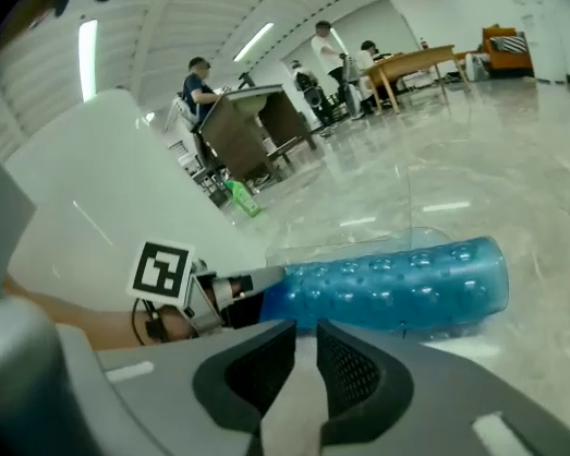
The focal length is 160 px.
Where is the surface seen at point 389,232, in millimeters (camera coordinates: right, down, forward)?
(187, 6, 261)

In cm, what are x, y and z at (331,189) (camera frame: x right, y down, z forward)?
(16.4, -14.0, 56.9)

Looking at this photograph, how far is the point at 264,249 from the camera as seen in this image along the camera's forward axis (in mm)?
528

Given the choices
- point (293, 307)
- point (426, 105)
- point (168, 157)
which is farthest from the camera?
point (426, 105)

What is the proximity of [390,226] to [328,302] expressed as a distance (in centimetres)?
19.9

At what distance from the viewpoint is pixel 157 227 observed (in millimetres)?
281

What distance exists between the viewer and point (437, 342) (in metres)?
0.10

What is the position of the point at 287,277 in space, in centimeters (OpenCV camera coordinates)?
(0.2, 7.0, 22.9)

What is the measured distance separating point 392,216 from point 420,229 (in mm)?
71

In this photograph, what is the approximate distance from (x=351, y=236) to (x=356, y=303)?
0.19m

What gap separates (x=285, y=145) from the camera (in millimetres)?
1552

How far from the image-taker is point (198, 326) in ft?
0.52

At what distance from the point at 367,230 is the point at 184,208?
373mm

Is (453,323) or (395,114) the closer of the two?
(453,323)

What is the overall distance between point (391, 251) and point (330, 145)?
1296 mm

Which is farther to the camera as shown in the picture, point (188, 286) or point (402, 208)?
point (402, 208)

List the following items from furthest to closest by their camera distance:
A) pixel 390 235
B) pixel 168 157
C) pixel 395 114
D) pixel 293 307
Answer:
pixel 395 114 > pixel 168 157 > pixel 390 235 > pixel 293 307

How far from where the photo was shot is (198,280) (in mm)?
175

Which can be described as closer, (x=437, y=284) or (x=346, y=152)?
(x=437, y=284)

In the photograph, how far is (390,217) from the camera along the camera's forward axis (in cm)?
28.8

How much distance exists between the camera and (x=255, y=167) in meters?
1.27

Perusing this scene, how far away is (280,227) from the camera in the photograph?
1.913 feet
